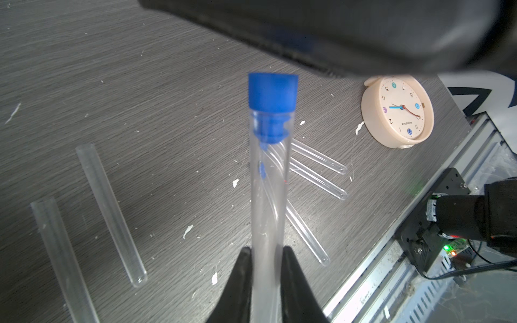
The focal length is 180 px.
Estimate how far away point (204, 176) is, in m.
0.226
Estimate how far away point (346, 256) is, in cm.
25.8
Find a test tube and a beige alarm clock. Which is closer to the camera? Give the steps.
Test tube: pixel (87, 153), depth ~ 19.6 cm
Beige alarm clock: pixel (395, 103), depth ~ 30.9 cm
Compare the depths: 19.6 < 30.9
Answer: test tube
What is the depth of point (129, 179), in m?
0.203
